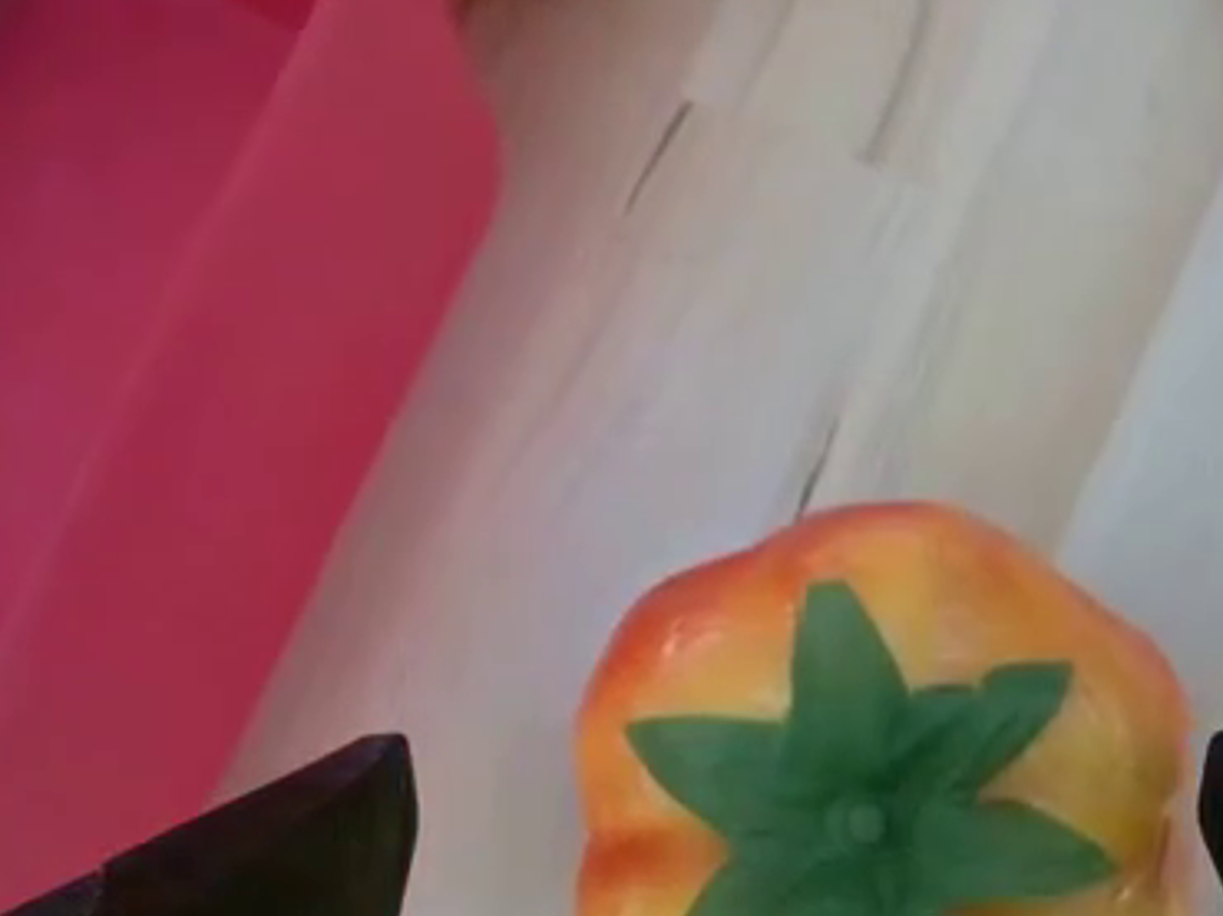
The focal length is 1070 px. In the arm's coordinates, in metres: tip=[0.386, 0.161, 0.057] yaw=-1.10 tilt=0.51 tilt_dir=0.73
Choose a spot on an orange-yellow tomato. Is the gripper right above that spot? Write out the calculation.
Orange-yellow tomato: at (874, 838)
Spot straight below the gripper: (810, 790)
Gap right in the image ≈ 0.007 m
Gap up in the image ≈ -0.005 m
Image right, in the arm's axes = (cos(yaw), sin(yaw)) = (cos(-1.10), sin(-1.10)) = (0.454, -0.891)
Image up, in the arm's axes = (-sin(yaw), cos(yaw)) = (0.891, 0.454)
Move = gap right · image right + gap up · image up = 0.007 · (0.454, -0.891) + (-0.005) · (0.891, 0.454) = (-0.001, -0.009) m
Goal = tip + move = (0.386, 0.161) + (-0.001, -0.009) = (0.385, 0.152) m
Distance to move = √((-0.001)² + (-0.009)²) = 0.009 m
Lined up (within 0.02 m)? 0.009 < 0.02, so yes
